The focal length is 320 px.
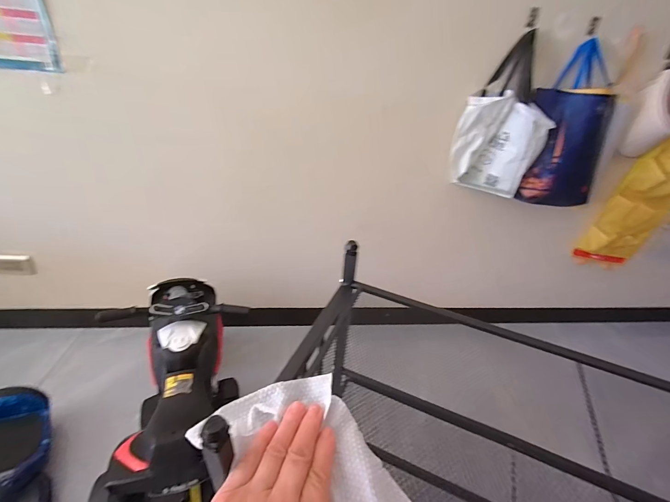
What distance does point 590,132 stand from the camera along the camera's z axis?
3.295 feet

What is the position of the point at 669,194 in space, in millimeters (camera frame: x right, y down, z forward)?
(1301, -222, 1235)

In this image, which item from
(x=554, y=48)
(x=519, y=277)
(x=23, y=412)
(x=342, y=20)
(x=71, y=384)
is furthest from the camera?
(x=519, y=277)

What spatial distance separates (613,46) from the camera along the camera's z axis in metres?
0.982

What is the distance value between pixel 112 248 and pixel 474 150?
62.07 inches

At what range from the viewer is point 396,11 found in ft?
3.965

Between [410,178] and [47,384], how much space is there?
154.6cm

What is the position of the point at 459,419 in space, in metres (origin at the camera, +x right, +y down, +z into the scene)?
(0.199, 0.271, 0.509)

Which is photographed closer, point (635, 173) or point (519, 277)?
point (635, 173)

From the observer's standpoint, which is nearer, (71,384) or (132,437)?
(132,437)

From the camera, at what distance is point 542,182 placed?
1.052 meters

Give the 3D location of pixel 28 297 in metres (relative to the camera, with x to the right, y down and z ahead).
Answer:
(-1.304, 0.197, 1.351)

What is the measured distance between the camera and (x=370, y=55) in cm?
122.5

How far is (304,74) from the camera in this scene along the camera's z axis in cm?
123.8

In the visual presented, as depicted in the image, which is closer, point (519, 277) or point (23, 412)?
point (23, 412)

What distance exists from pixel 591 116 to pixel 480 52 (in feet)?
1.329

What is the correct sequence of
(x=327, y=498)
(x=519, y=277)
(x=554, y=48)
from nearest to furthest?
(x=327, y=498) < (x=554, y=48) < (x=519, y=277)

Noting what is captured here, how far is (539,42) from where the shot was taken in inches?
38.98

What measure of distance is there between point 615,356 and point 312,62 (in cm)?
216.7

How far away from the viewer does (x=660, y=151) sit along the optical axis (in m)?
1.177

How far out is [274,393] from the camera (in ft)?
0.972

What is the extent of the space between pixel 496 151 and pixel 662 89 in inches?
23.40

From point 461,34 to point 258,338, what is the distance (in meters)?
1.371
